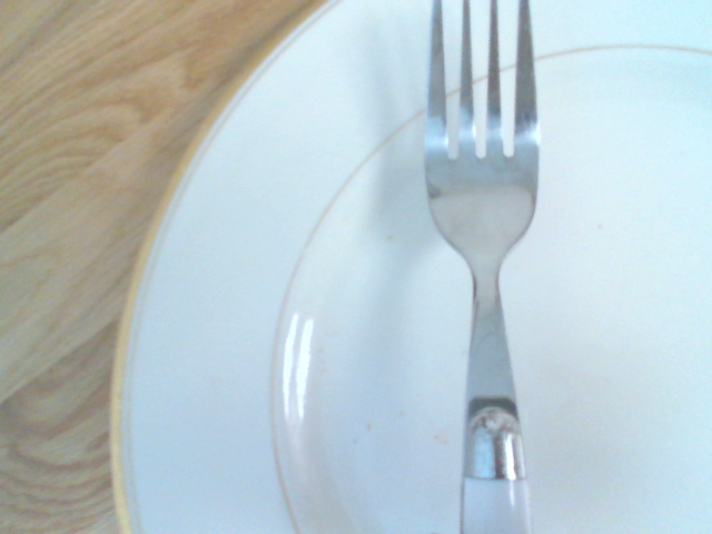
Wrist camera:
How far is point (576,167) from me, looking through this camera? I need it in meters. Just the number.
0.187

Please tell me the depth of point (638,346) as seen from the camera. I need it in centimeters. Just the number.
17.9

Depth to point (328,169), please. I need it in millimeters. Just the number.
186

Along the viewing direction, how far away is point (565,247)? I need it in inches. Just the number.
7.3

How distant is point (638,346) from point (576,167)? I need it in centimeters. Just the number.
5.1

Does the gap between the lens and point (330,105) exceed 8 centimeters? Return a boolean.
True

